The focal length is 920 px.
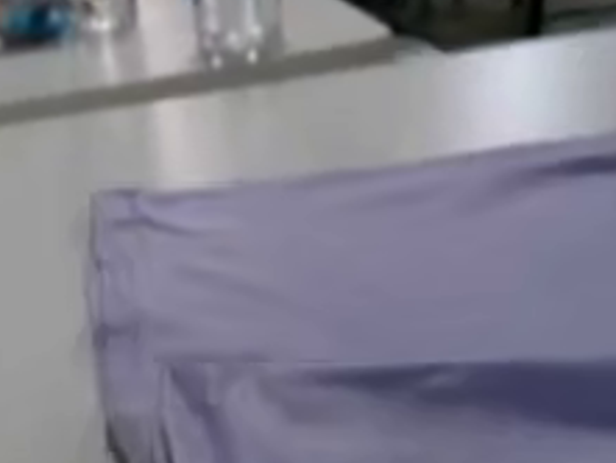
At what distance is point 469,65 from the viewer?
25.37 inches

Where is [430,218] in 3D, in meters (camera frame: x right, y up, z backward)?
(0.053, 0.004, -0.435)

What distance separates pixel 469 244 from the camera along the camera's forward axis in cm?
41.3

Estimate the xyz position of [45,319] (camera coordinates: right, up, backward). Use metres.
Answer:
(-0.112, -0.037, -0.383)

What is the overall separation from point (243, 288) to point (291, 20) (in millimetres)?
459

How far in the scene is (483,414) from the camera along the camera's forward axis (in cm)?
29.8

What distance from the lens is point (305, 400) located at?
294mm

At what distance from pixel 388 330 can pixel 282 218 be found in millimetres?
108

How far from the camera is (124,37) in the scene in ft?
2.61

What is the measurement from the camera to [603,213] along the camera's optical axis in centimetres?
43.2

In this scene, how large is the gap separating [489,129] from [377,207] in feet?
0.41

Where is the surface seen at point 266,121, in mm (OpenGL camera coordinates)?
(-28, 66, -580)

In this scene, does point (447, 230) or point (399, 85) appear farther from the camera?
point (399, 85)

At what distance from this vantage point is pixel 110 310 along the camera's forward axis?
36.7 cm

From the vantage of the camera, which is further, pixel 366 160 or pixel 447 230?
pixel 366 160

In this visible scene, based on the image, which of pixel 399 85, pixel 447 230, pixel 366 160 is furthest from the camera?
pixel 399 85

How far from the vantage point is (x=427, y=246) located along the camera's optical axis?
0.41 meters

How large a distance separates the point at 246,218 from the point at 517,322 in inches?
5.65

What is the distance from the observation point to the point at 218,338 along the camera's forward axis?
345mm

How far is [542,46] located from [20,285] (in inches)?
16.06

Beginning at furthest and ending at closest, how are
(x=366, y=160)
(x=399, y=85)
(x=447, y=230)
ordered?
(x=399, y=85), (x=366, y=160), (x=447, y=230)

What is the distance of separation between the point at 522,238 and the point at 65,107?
380 mm
